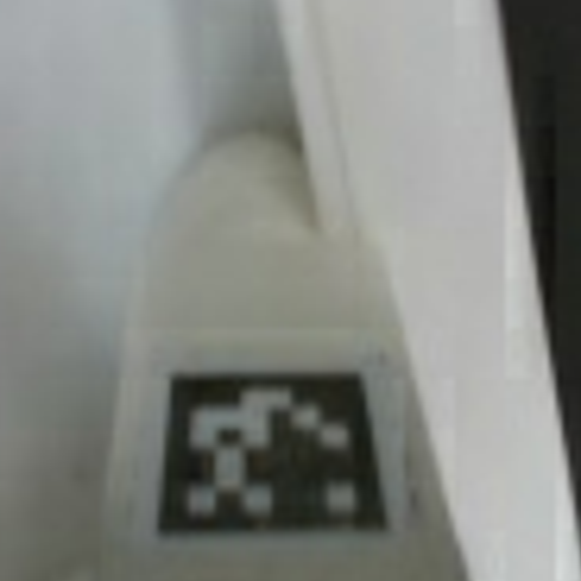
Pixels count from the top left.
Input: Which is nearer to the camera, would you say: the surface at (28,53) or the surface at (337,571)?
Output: the surface at (337,571)
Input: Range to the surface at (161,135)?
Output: 5.9 inches
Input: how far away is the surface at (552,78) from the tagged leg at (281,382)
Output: 3.1 inches
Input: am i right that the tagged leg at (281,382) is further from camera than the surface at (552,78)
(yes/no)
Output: no
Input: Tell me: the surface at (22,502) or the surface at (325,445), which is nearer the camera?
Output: the surface at (325,445)
